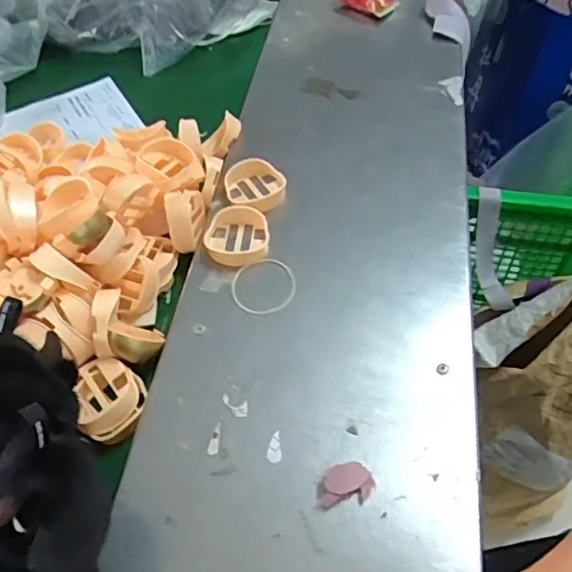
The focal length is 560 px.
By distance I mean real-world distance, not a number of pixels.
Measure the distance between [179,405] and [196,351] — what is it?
46mm

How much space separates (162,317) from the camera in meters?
0.50

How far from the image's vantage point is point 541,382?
2.410 feet

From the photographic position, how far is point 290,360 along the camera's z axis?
427 millimetres

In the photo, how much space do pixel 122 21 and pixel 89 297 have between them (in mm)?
435

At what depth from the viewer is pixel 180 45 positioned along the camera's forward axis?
70.8cm

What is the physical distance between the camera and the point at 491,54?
1.07 meters

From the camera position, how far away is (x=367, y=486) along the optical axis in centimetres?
36.4

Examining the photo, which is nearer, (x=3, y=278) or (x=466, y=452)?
(x=466, y=452)

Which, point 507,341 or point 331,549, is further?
point 507,341

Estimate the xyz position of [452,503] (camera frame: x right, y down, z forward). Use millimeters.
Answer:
(107, 140, 358)

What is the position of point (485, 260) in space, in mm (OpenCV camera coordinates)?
(318, -40, 898)

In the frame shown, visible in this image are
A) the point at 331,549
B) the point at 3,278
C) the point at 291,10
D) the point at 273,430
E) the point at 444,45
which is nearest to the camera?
the point at 331,549

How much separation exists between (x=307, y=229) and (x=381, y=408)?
186 mm

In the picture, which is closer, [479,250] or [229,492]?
[229,492]

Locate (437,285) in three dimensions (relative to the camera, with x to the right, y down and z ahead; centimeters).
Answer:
(12.5, 0.0, 46.4)

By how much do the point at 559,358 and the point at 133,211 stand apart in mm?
560

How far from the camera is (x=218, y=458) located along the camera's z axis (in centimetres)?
38.4

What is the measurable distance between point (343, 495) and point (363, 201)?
0.955ft

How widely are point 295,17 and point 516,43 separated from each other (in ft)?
1.48

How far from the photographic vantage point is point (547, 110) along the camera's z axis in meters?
1.00

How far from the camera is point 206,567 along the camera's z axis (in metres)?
0.34

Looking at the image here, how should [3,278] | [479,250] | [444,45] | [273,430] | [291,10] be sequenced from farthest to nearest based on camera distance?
[479,250] → [291,10] → [444,45] → [3,278] → [273,430]
